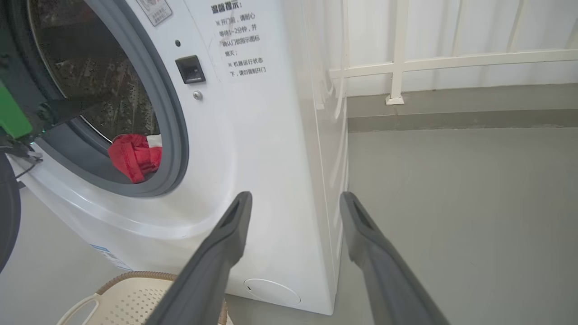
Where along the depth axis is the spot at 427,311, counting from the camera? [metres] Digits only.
0.050
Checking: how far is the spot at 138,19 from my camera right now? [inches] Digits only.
6.9
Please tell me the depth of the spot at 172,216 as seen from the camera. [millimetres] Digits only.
346
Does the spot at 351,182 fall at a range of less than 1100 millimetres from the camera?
yep
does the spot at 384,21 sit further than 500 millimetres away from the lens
yep
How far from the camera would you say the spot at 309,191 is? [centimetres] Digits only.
21.3
